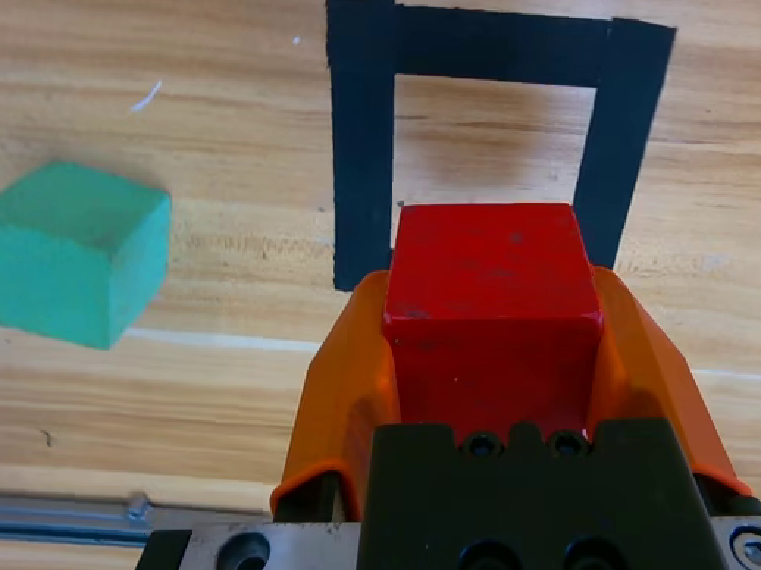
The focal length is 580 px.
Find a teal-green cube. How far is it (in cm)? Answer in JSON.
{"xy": [74, 237], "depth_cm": 16.6}
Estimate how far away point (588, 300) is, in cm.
11.0
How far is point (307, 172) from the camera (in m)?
0.195
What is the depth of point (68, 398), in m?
0.254
